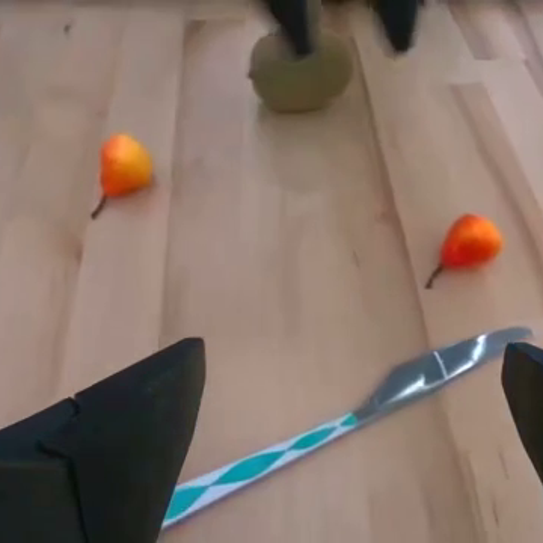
Which is horizontally closer to the image's left edge, the teal-patterned handle or the olive-brown oval fruit at (299,83)? -> The teal-patterned handle.
Dragging both straight at the camera, does the olive-brown oval fruit at (299,83) reach it before the teal-patterned handle? -> No.
Which way do you tap the teal-patterned handle, left or right in this view, to open the gap between it and the olive-brown oval fruit at (299,83)? -> Left.
If the photo is revealed on screen with a downward wipe, which of the teal-patterned handle or the olive-brown oval fruit at (299,83) shows up first? -> The olive-brown oval fruit.
If y grows downward from the top of the photo, does the olive-brown oval fruit at (299,83) have a bigger y than the teal-patterned handle? -> No.
